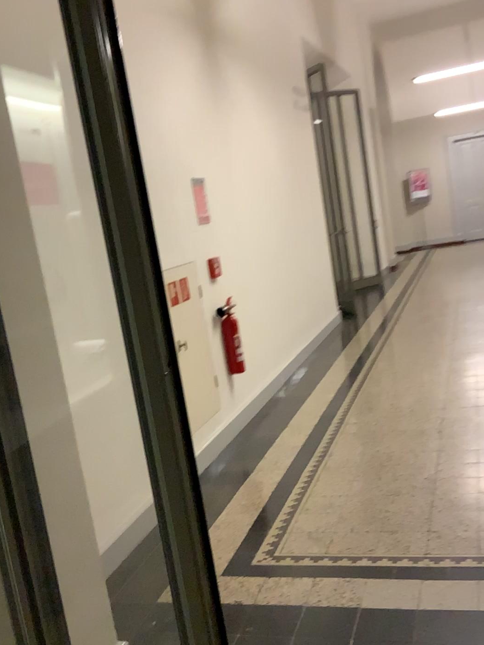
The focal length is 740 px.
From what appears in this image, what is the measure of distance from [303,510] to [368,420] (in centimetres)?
135

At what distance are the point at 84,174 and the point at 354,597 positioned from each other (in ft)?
6.14

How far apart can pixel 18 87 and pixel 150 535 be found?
1054 mm

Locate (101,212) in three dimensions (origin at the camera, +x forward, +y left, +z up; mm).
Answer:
(1638, 313, 245)

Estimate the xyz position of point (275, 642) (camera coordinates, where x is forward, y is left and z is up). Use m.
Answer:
(2.49, -0.11, -1.08)

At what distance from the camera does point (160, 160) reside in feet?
14.4

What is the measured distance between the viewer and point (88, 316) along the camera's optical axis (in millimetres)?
1661

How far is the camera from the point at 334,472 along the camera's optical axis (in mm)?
3974

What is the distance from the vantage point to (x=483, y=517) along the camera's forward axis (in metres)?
3.19

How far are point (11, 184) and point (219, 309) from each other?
3.38m

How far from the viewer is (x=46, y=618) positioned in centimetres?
154

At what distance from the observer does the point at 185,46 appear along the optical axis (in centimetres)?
491

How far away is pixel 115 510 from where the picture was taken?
3321mm

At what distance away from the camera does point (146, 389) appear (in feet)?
5.59

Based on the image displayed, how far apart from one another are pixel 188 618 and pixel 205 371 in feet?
9.62

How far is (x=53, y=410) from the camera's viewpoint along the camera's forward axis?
166 centimetres

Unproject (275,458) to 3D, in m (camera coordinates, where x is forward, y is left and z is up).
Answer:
(4.34, -0.19, -0.80)
